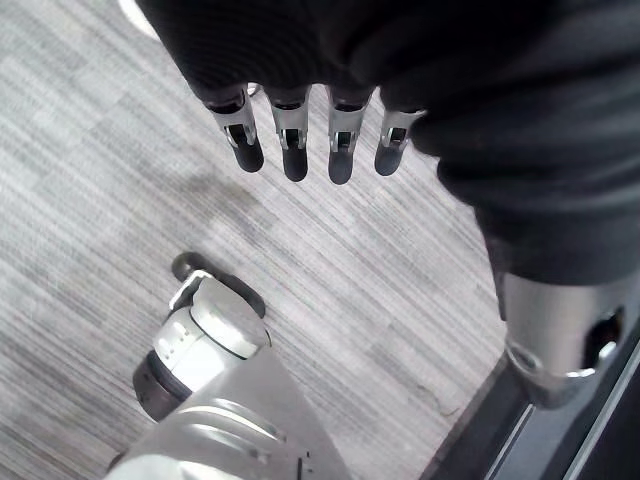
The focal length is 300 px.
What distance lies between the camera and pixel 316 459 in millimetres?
206

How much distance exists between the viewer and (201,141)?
1.739 ft

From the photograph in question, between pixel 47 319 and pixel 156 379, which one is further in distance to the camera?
pixel 47 319

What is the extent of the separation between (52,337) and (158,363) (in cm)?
35.3

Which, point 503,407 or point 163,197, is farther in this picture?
point 503,407

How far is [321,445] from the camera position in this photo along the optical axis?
9.01 inches

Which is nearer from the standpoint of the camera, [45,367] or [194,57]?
[194,57]

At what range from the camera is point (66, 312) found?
48.3 cm

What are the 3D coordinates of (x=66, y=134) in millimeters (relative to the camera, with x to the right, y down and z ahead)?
(-422, -183, 487)

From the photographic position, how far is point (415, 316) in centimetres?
61.1

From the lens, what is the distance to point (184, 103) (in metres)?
0.53

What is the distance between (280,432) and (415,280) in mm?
467

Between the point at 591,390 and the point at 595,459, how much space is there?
11.3 centimetres

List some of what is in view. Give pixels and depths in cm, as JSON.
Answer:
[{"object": "floor", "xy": [100, 200], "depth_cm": 49.6}]

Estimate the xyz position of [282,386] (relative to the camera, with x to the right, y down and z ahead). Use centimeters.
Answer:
(-3.9, 11.4, 25.1)

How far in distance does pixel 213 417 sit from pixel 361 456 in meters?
0.52

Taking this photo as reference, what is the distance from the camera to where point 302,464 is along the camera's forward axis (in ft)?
0.62

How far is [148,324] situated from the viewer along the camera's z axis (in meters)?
0.51
